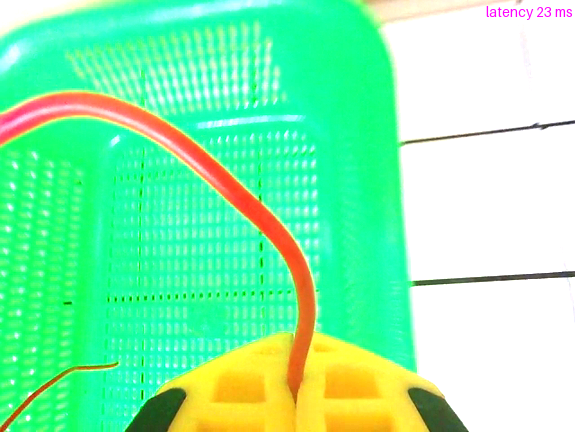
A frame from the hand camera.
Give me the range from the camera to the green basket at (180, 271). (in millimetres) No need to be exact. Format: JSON {"result_mm": 270}
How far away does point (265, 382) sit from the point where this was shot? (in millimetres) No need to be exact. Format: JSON {"result_mm": 67}
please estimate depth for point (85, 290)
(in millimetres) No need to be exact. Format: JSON {"result_mm": 275}
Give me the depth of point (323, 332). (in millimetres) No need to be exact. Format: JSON {"result_mm": 240}
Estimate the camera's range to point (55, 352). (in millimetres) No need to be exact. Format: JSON {"result_mm": 250}
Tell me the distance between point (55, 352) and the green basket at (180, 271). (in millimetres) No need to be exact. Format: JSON {"result_mm": 102}
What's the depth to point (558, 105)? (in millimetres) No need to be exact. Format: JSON {"result_mm": 242}
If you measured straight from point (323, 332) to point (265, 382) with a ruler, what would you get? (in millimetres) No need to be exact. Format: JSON {"result_mm": 181}
